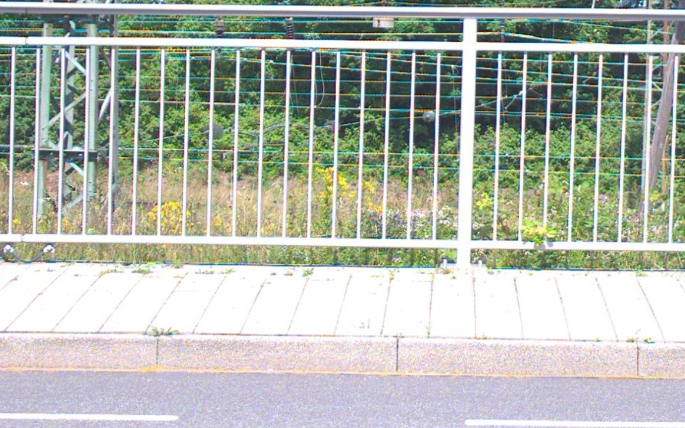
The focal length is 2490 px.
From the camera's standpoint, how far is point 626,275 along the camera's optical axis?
11753mm

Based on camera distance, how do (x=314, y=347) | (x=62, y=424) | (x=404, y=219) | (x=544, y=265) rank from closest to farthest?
(x=62, y=424) → (x=314, y=347) → (x=544, y=265) → (x=404, y=219)

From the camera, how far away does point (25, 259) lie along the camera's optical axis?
12117mm

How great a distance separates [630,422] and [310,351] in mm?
2113

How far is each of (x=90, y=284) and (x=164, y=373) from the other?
5.44 ft

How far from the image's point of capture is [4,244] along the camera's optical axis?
12507mm

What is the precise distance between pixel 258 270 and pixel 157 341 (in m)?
1.52

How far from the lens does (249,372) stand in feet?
32.0

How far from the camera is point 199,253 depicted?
489 inches

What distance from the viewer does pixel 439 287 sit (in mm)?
11260

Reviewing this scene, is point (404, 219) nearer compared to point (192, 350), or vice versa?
point (192, 350)

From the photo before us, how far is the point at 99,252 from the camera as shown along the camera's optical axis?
12.4m

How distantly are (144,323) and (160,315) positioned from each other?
0.42 feet

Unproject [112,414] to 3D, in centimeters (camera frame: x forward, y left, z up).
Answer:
(873, 80, -69)

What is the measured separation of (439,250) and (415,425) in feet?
14.2

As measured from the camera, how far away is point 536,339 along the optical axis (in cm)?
1032

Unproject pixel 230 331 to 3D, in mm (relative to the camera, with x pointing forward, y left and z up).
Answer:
(10405, 466, -487)

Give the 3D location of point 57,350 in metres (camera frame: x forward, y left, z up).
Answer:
(10.46, 1.19, -0.56)

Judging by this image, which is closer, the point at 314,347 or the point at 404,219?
the point at 314,347

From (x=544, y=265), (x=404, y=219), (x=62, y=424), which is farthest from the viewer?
(x=404, y=219)

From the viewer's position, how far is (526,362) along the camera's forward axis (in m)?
10.3

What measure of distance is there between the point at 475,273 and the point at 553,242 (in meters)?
1.39
